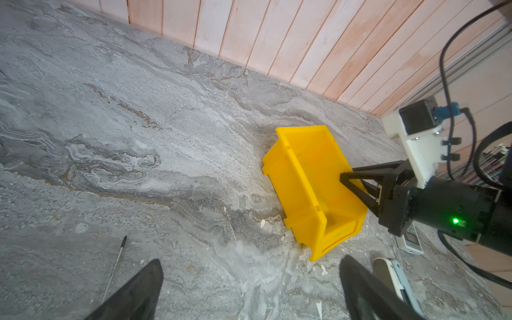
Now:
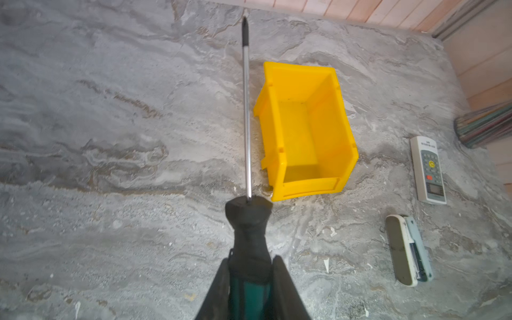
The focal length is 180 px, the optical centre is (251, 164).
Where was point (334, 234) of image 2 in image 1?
[325, 273]
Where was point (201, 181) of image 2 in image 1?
[191, 195]
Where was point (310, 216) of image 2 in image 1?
[300, 250]
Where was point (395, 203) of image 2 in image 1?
[379, 248]
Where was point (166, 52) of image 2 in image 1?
[176, 81]
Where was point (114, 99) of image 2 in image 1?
[117, 105]
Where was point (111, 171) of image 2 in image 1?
[92, 169]
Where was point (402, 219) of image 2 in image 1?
[388, 262]
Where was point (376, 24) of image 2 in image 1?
[344, 103]
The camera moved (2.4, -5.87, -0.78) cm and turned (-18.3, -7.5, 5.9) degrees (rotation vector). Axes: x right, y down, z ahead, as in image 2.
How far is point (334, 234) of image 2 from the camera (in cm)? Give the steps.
Same point in image 1: (325, 273)
Lens distortion: small, but non-square pixels can throw off triangulation
Depth ≈ 30.2 cm
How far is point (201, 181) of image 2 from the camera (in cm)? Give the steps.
Same point in image 1: (191, 195)
Lens distortion: small
Corrected for the turn = (191, 195) rotated by (18.3, 7.5, -5.9) degrees = (217, 142)
Disparity in y = 142 - 181 = -39 px
Pixels from centre = 142 - 164 = -22 px
Depth = (focal length × move down - pixels from centre × move ahead) / disparity = (180 × (-5.87) - (-22) × (-0.78)) / (-39) = (-1056.6 - 17.16) / (-39) = -1073.76 / (-39) = 27.5 cm
